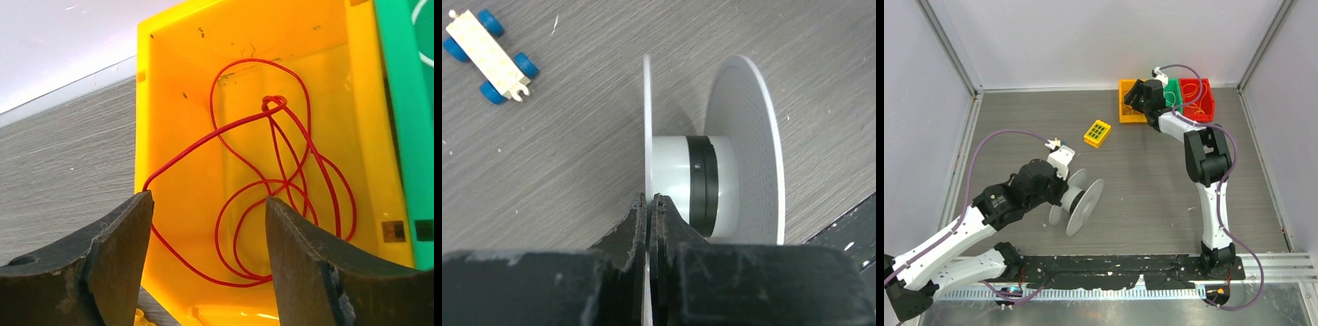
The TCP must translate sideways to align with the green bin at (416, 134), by 7.0 cm to the right.
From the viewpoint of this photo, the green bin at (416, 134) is 10.8 cm away.
